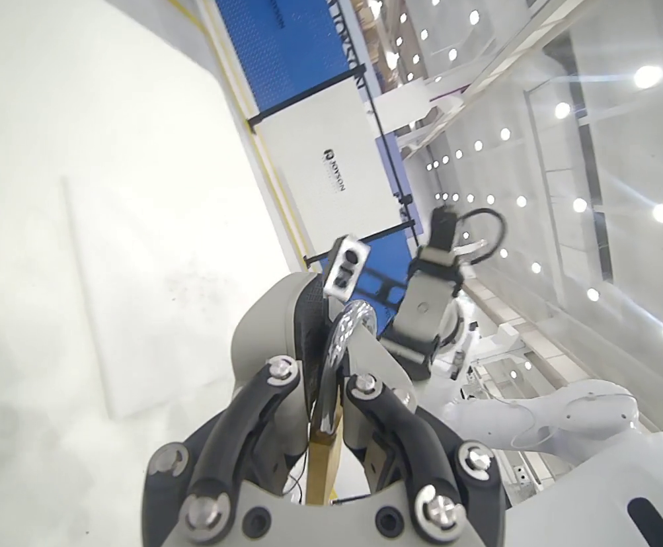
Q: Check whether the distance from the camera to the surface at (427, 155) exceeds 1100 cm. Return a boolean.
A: false
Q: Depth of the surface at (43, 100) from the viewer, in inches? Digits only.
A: 10.0
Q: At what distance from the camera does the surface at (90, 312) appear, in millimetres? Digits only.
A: 236
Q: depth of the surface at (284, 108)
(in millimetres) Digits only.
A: 2962
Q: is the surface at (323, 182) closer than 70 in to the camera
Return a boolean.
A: false
